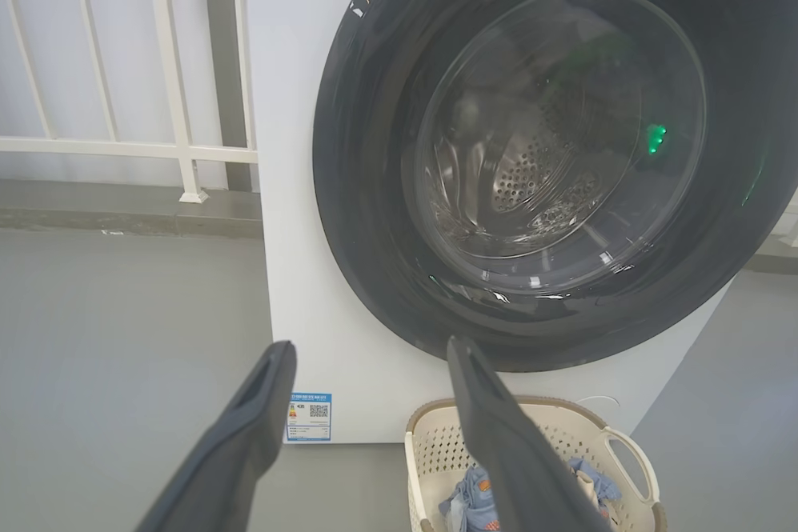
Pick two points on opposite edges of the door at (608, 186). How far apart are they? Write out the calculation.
True span ≈ 46.9 cm
Edge pixels: (314, 186), (796, 186)
Span in pixels = 796 − 314 = 482 px
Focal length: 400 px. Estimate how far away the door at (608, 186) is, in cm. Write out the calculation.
Distance = focal length × true span / span in pixels = 400 × 46.9 / 482 = 38.9 cm
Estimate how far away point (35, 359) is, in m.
0.71
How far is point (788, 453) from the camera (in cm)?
67.5
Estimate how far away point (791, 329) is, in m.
1.04
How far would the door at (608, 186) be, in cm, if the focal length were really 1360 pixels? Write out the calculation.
Distance = focal length × true span / span in pixels = 1360 × 46.9 / 482 = 132.3 cm
